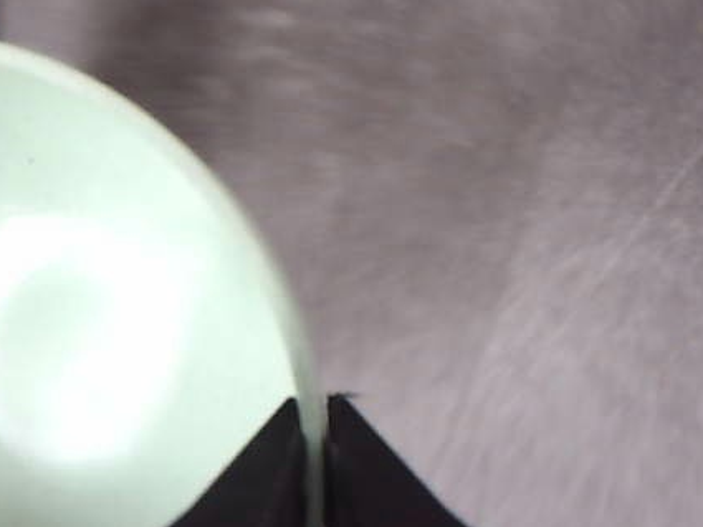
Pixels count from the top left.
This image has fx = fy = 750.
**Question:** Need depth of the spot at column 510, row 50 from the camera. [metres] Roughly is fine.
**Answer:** The depth is 0.20 m.

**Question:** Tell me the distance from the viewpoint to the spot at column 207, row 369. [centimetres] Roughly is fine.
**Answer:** The camera is 15 cm from the spot at column 207, row 369.

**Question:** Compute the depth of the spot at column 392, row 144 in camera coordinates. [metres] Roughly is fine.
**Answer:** It's roughly 0.21 m from the lens.

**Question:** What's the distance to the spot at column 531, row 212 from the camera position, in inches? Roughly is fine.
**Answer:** The camera is 8 in from the spot at column 531, row 212.

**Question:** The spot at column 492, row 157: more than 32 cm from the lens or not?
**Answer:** no

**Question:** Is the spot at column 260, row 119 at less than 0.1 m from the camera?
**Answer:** no

